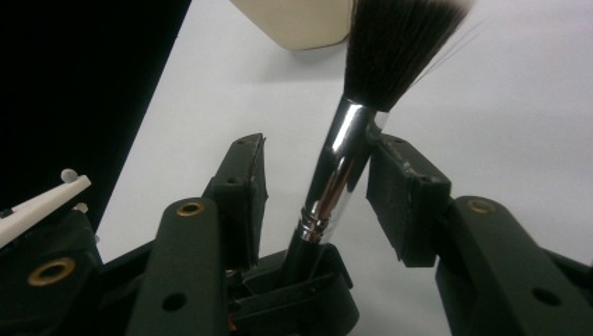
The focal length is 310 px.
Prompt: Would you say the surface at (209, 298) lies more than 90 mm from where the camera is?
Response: No

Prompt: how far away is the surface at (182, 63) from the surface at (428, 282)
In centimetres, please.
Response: 40.7 cm

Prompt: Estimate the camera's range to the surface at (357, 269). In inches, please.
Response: 7.0 in

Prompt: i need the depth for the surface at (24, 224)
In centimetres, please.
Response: 11.9 cm

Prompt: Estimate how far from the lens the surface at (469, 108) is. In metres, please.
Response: 0.168 m

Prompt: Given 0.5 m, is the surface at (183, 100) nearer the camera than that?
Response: Yes

